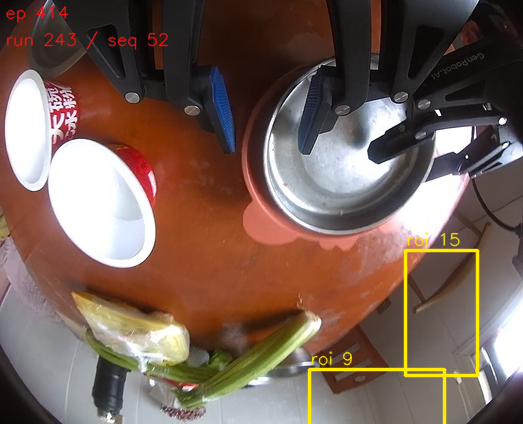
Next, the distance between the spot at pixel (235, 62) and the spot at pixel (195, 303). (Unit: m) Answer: 0.288 metres.
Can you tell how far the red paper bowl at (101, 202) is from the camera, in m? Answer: 0.147 metres.
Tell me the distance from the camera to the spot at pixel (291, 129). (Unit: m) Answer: 0.130 metres.
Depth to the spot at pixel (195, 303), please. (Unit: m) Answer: 0.248 metres.
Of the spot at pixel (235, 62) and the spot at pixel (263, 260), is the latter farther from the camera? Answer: Yep.
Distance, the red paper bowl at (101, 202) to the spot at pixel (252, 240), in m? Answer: 0.159 metres.
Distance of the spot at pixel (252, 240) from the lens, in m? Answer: 0.199 metres.
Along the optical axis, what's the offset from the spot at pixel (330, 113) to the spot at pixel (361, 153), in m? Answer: 0.060 metres.
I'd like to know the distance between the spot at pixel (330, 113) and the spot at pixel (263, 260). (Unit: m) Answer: 0.173 metres.
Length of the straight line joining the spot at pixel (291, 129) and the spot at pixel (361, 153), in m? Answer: 0.060 metres.
